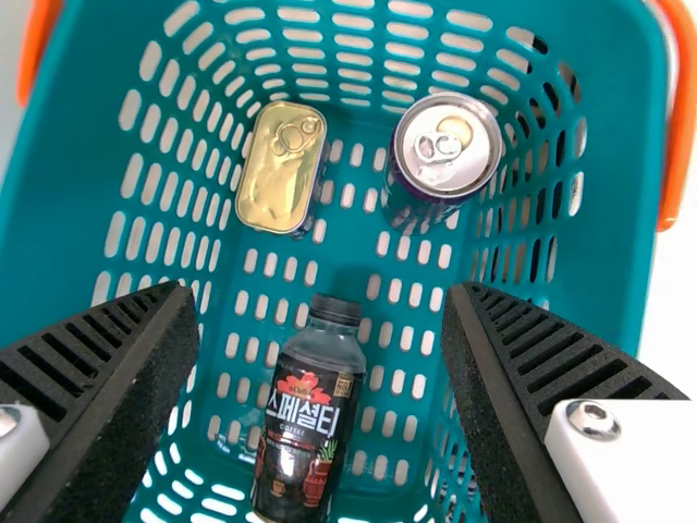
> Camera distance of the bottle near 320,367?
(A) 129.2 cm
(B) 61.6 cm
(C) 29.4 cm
(C) 29.4 cm
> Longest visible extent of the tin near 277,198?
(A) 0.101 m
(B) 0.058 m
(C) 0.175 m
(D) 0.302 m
(A) 0.101 m
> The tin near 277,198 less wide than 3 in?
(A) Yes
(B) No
(A) Yes
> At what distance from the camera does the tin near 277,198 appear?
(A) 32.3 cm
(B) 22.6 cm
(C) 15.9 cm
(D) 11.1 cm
(A) 32.3 cm
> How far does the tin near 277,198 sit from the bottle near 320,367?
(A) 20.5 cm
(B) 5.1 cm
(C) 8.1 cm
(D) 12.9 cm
(D) 12.9 cm
